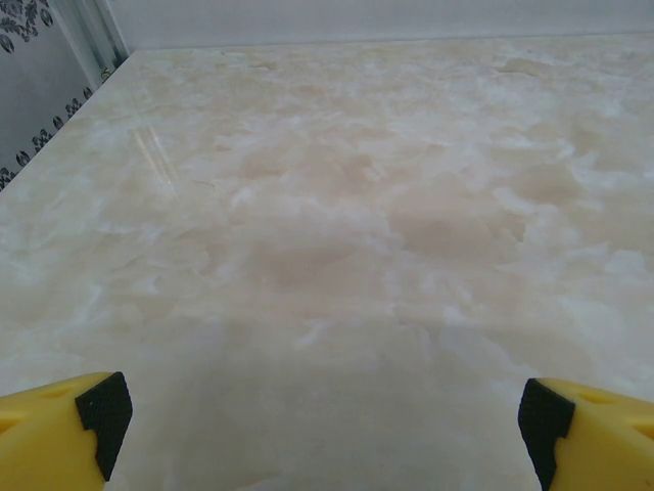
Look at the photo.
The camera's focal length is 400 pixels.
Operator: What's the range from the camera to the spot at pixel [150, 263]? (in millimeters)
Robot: 216 mm
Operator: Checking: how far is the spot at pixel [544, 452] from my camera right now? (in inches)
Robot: 3.3 in
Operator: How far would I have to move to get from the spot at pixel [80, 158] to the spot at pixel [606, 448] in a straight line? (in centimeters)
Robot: 33.2 cm
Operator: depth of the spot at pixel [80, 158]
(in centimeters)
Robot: 29.1 cm
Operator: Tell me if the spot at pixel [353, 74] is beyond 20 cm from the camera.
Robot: yep
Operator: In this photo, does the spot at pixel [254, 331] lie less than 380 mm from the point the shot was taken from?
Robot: yep
